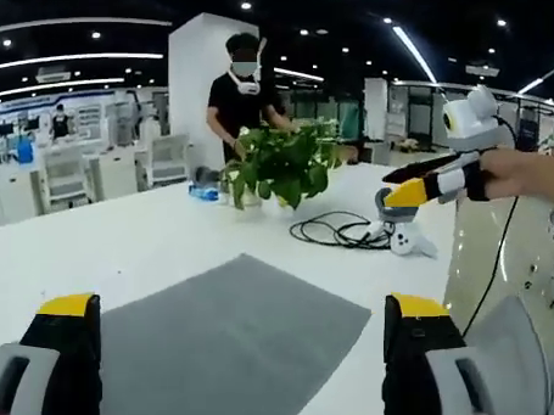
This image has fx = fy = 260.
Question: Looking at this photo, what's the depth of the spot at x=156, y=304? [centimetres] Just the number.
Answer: 43

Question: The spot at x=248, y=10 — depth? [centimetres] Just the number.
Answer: 307

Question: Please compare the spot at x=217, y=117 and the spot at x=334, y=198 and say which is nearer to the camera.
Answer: spot at x=334, y=198

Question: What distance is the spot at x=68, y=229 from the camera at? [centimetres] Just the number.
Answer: 66

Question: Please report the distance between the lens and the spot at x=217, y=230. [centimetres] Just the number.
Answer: 75

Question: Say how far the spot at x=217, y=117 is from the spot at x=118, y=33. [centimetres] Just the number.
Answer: 384

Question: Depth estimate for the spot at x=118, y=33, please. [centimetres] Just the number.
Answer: 319

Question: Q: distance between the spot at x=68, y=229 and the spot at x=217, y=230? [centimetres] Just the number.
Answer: 53

